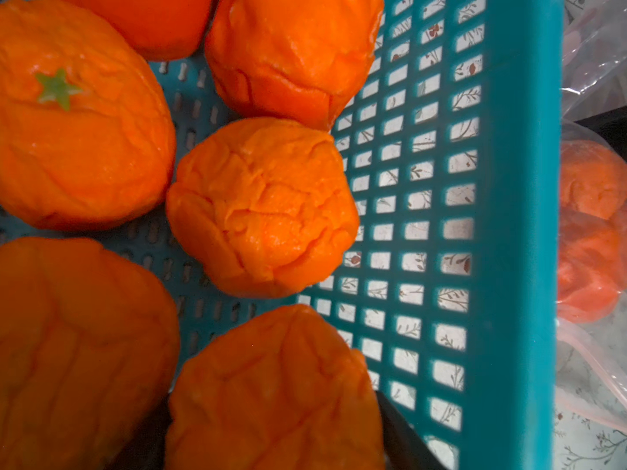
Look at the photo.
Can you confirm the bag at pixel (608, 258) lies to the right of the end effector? yes
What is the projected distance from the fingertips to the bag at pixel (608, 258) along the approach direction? 9.0 centimeters
